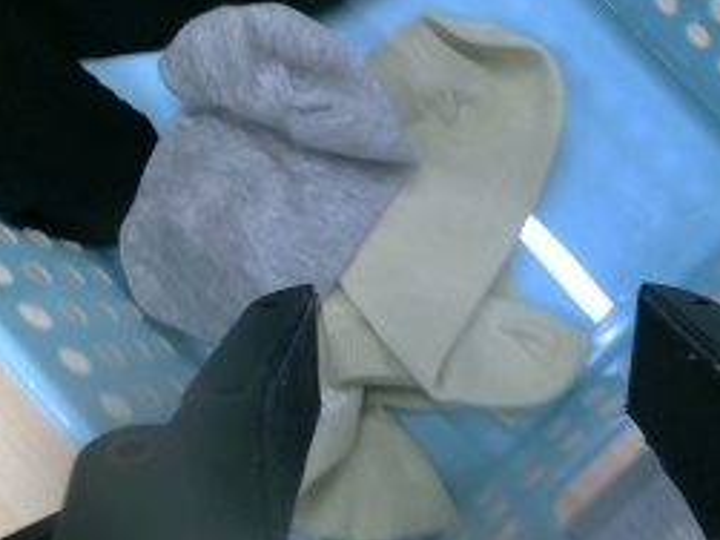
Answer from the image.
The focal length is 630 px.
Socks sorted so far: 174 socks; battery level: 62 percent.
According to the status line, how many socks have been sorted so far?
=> 174 socks
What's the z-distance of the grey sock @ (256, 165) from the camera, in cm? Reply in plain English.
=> The depth is 21.3 cm.
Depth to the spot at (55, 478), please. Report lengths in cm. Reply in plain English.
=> 22.9 cm.
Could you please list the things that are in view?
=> In view are a grey sock, pale green socks, some black fabric, a blue perforated basket and two dark gripper fingers.
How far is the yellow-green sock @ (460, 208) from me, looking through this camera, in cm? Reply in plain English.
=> Looks like 20.8 cm.
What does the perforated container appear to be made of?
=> It appears to be made of plastic.
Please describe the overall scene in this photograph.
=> The photograph looks down into a blue container with perforated sides, in which grey and pale green socks lie together. Black fabric is visible at the upper left. Two dark gripper fingers extend into view from the lower left and the right edge.
